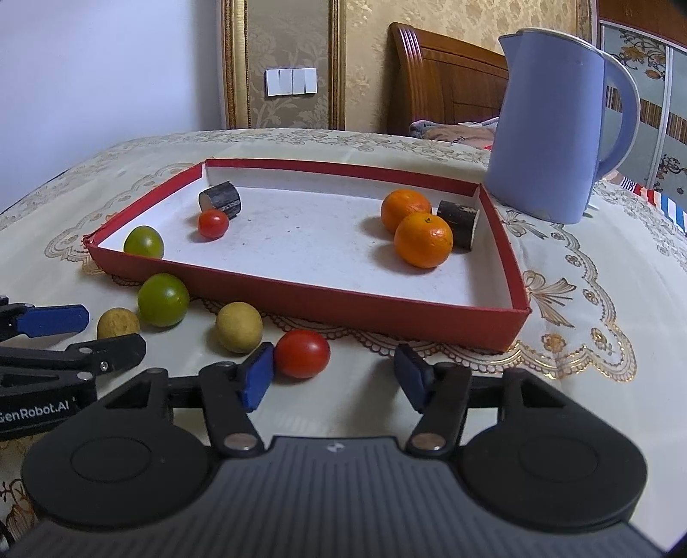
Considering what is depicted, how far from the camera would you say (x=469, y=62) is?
43.53 inches

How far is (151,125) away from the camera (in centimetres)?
80.6

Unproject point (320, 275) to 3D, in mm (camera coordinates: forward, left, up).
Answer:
(222, 10, -3)

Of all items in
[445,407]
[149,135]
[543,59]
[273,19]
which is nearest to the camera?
[445,407]

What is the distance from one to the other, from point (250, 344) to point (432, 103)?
1.224m

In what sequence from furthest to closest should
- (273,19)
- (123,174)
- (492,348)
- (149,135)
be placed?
(149,135) → (273,19) → (123,174) → (492,348)

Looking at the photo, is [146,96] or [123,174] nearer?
[123,174]

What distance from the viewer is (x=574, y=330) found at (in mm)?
173

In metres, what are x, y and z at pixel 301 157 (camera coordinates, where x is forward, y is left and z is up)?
(0.445, 0.048, 0.166)

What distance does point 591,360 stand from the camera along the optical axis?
151mm

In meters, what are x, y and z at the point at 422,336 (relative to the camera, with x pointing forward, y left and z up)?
(0.171, -0.049, -0.036)

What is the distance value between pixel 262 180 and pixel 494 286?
260 mm

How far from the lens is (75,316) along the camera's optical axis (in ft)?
0.527

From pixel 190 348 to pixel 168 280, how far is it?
4.2 cm

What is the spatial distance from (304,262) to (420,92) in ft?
3.596

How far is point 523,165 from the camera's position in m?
0.310

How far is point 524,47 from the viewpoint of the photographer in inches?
9.76

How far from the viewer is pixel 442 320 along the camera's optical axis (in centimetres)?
15.8

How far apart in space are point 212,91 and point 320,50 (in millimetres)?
373

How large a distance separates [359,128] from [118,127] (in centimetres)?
85.5

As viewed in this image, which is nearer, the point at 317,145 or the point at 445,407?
the point at 445,407

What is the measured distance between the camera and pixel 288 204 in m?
0.312

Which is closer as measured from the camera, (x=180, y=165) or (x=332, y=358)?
(x=332, y=358)
